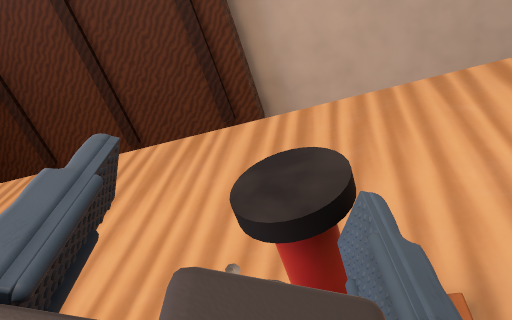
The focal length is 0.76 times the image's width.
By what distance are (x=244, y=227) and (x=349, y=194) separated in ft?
0.16

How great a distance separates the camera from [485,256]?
37.9 cm

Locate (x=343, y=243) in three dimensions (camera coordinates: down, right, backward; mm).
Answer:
(35, 36, -162)

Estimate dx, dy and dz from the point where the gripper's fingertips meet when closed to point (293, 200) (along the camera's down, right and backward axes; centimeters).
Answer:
(0.4, 2.4, -1.5)

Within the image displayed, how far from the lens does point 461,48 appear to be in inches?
87.17

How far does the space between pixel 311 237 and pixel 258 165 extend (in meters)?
0.06

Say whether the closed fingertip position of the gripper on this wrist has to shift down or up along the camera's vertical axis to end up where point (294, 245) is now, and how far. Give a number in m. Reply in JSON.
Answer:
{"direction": "down", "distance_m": 0.027}

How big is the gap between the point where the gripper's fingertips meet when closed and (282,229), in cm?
2.6

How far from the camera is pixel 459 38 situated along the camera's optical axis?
2.19 meters

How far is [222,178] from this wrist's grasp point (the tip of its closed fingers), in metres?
0.52

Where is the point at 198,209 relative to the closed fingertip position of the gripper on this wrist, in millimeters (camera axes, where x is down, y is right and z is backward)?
(64, -83, -455)

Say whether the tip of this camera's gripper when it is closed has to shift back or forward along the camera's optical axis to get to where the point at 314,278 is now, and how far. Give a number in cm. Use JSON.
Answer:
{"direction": "forward", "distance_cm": 3.9}

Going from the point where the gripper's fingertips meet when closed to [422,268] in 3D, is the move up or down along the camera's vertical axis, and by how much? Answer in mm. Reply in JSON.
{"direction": "down", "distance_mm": 20}

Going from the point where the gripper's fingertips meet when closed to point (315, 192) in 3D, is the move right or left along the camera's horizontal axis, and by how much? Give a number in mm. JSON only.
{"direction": "right", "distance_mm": 34}

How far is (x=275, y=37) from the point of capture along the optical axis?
7.547 feet

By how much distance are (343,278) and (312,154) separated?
2.63 inches

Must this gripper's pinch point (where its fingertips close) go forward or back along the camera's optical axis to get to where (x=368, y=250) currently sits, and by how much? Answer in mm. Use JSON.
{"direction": "back", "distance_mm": 20}

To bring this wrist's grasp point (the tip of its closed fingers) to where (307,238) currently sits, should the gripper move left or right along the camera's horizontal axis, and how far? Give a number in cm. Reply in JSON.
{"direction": "right", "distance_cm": 3.0}

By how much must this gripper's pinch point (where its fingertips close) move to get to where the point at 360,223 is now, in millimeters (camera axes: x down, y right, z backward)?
(11, 47, 9)

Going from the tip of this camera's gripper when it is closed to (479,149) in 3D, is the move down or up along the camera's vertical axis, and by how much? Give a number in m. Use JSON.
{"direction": "up", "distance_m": 0.028}
